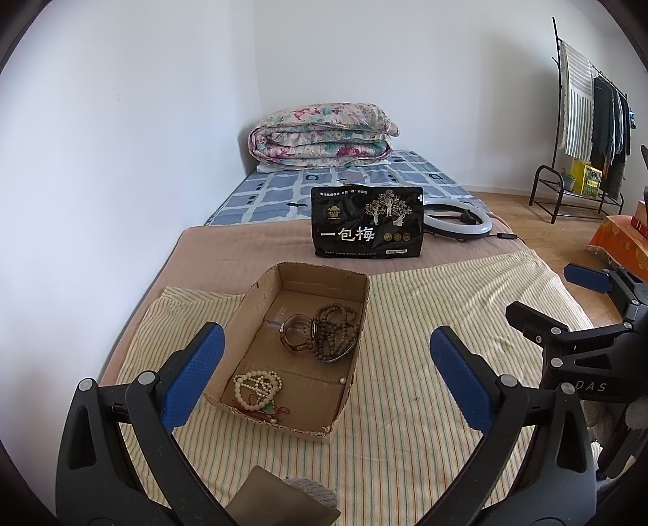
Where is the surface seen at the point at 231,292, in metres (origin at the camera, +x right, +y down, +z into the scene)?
(-0.180, 0.072, 0.458)

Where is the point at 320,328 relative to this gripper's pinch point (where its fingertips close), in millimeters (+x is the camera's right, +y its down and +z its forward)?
(-6, 73, 227)

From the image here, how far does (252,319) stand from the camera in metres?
0.365

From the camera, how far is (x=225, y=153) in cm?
94.2

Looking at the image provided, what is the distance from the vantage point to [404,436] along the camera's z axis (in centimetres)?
22.9

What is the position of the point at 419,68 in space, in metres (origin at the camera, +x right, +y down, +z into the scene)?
(0.641, -1.257, 1.248)

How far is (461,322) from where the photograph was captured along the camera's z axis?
0.360 metres

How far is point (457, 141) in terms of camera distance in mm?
1525

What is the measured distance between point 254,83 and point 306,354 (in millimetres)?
1576

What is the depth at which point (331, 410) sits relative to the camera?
264 mm

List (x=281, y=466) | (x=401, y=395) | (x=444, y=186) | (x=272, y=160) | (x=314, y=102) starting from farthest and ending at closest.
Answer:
(x=314, y=102) → (x=272, y=160) → (x=444, y=186) → (x=401, y=395) → (x=281, y=466)

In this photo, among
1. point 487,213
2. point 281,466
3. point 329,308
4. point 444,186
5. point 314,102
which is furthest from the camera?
point 314,102

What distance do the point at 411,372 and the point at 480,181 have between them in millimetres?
1967

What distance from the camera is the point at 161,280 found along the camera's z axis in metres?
0.490

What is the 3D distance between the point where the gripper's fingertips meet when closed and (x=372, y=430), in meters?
0.215

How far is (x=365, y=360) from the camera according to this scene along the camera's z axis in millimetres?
328

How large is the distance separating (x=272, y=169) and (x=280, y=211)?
1.714 ft

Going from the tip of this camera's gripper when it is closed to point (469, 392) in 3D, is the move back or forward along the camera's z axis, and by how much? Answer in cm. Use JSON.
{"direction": "back", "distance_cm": 6.8}

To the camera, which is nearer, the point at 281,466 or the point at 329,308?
the point at 281,466

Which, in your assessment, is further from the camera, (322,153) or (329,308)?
(322,153)

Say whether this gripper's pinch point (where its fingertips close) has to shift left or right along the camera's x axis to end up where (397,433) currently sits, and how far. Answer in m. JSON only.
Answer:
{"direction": "right", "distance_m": 0.087}

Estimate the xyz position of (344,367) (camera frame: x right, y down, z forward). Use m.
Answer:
(0.027, 0.152, 0.315)

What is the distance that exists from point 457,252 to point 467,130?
1.515 meters

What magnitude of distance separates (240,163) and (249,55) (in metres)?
0.743

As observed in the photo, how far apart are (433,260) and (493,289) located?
0.150 metres

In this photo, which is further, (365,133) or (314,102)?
(314,102)

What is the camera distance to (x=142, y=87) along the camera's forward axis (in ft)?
1.233
